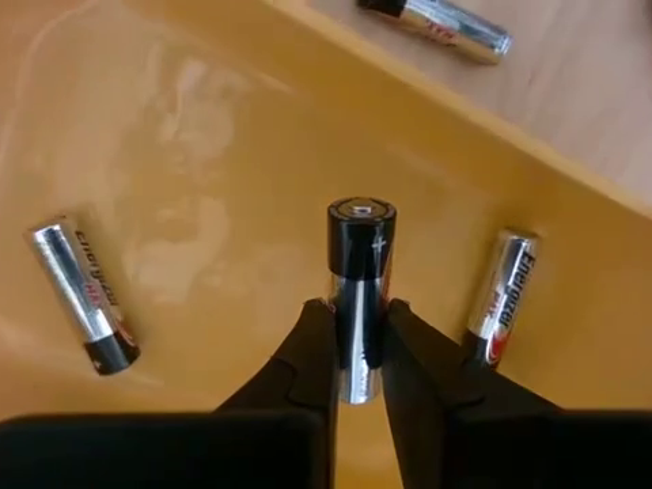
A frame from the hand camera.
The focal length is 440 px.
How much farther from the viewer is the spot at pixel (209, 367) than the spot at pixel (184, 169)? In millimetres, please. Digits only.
21
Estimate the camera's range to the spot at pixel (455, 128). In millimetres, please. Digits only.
136
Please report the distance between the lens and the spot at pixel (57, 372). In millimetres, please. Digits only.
141
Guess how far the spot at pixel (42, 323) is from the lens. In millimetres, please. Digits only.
139
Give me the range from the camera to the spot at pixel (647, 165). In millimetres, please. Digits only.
153
